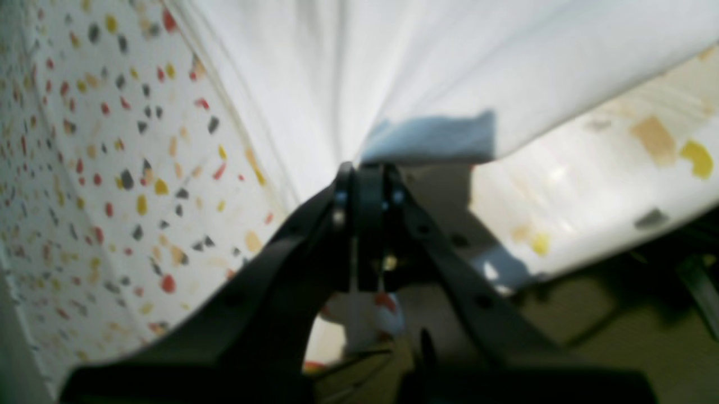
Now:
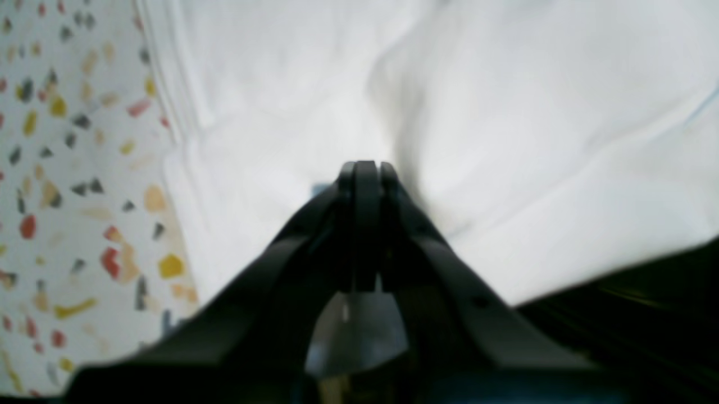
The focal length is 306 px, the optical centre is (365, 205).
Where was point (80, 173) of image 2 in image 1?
[193, 234]
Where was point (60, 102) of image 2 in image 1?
[160, 183]
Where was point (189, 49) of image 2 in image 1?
[240, 109]
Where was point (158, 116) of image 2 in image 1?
[234, 173]
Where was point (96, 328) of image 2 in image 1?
hidden
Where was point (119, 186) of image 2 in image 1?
[225, 237]
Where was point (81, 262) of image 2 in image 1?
hidden
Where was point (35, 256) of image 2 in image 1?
[180, 304]
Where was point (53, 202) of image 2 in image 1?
[182, 260]
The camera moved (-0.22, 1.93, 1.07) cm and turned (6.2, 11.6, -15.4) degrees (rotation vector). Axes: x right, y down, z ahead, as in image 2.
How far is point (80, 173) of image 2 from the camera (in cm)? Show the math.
In image 1: (193, 234)
Lens distortion: small
Without the rotation = (193, 234) rotated by (-6.2, -11.6, 15.4) degrees = (91, 211)
Shift in y = 211 − 173 = 38 px
Pixels from centre = 211 − 205 = 6 px
Depth = (focal length × move down − pixels from centre × move ahead) ÷ shift = (306 × 1.93 − 6 × 1.07) ÷ 38 = (590.58 − 6.42) ÷ 38 = 584.16 ÷ 38 = 15.4 cm
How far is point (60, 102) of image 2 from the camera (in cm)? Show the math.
In image 1: (160, 183)
Lens distortion: small
Without the rotation = (160, 183) rotated by (-6.2, -11.6, 15.4) degrees = (71, 143)
Shift in y = 143 − 102 = 41 px
Pixels from centre = 143 − 205 = -62 px
Depth = (focal length × move down − pixels from centre × move ahead) ÷ shift = (306 × 1.93 − (-62) × 1.07) ÷ 41 = (590.58 − (-66.34)) ÷ 41 = 656.92 ÷ 41 = 16.0 cm
